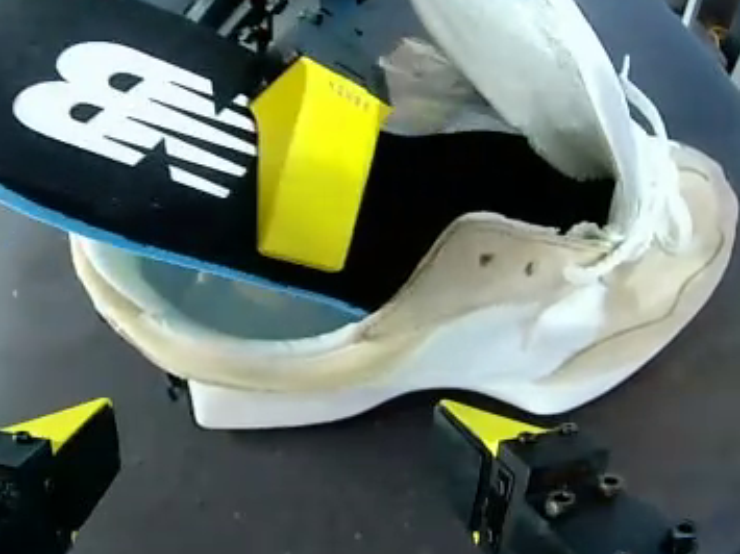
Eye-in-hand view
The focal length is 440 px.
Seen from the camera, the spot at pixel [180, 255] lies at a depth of 7.5 cm.
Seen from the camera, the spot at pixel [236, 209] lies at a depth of 8.3 cm.
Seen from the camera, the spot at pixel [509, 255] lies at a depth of 11.2 cm.
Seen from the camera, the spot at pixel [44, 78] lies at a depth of 5.7 cm.
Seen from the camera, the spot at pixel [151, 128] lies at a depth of 7.2 cm.
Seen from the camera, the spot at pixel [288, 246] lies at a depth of 8.8 cm.
